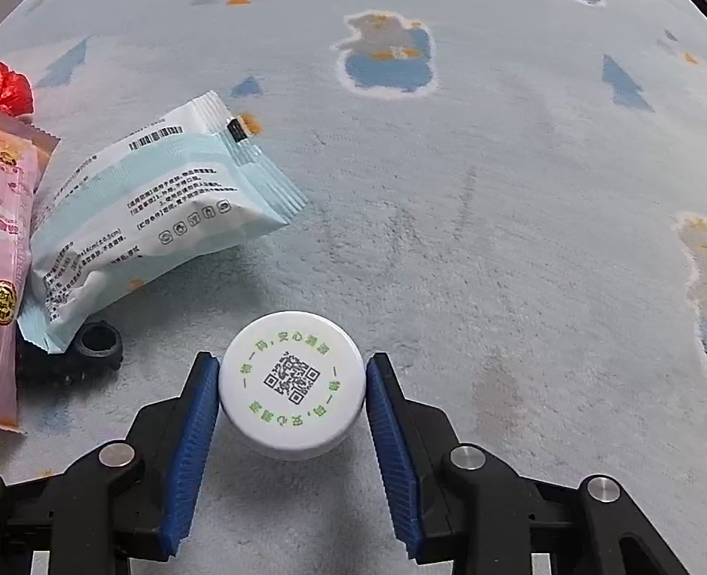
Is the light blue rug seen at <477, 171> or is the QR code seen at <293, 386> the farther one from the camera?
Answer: The farther one is the light blue rug.
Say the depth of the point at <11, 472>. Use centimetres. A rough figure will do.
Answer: Looks like 12 centimetres.
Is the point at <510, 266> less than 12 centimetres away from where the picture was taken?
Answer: no
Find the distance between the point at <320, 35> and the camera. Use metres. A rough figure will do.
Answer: Approximately 0.24 metres.
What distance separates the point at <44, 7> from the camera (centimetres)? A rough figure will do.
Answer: Close to 28 centimetres.
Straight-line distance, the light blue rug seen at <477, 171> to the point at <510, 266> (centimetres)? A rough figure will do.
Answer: I'd say 5 centimetres.
